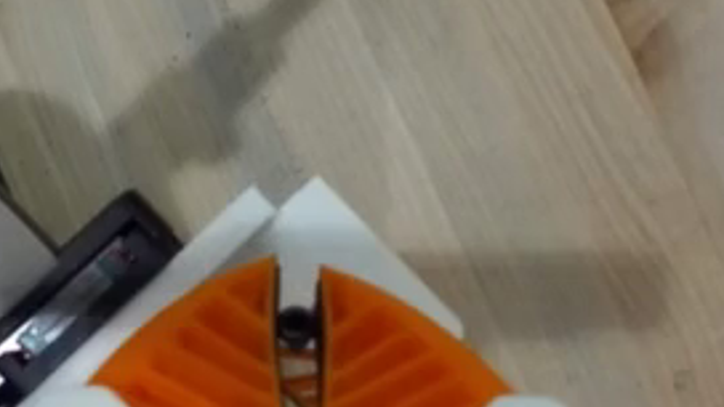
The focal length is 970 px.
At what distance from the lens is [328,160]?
1.301ft

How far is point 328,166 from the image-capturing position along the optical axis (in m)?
0.396

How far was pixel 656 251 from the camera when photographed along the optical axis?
15.53 inches

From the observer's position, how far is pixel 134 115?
15.65 inches

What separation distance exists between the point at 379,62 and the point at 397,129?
0.092 feet

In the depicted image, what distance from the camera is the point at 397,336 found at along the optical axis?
0.153 metres

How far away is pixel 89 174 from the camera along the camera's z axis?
1.298 ft

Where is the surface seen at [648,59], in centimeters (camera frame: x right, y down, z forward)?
(11.2, -5.6, 39.9)

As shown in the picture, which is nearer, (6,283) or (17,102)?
(6,283)

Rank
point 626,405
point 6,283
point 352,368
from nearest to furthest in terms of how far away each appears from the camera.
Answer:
point 352,368 < point 6,283 < point 626,405

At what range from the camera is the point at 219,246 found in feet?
0.708

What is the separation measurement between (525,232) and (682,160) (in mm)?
67

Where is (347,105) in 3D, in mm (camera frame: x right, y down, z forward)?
(-7, -40, 398)

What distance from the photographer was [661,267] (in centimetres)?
39.4

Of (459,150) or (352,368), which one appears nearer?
(352,368)

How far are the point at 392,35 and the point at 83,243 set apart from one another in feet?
0.713

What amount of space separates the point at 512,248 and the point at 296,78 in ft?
0.363

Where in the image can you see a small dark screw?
(294, 331)
